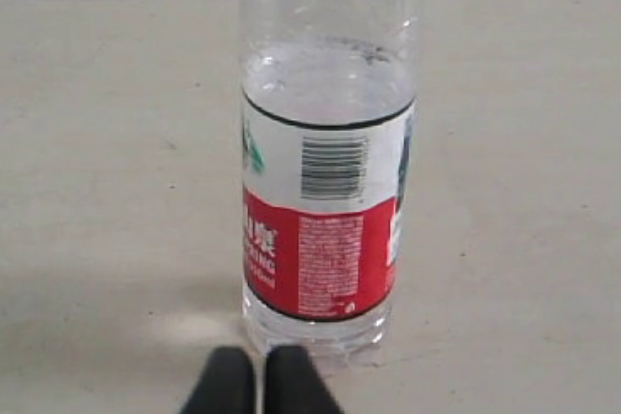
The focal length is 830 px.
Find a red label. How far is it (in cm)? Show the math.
Location: (314, 265)
Opposite edges: (244, 253), (392, 261)
Size in pixels = √((392 − 244)² + (261 − 253)²) = 148 px
Actual size ≈ 6.1 cm
Distance = focal length × actual size ÷ size in pixels = 830 × 6.1 ÷ 148 = 34.2 cm
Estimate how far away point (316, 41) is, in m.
0.286
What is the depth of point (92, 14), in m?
0.669
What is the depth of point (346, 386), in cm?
34.1
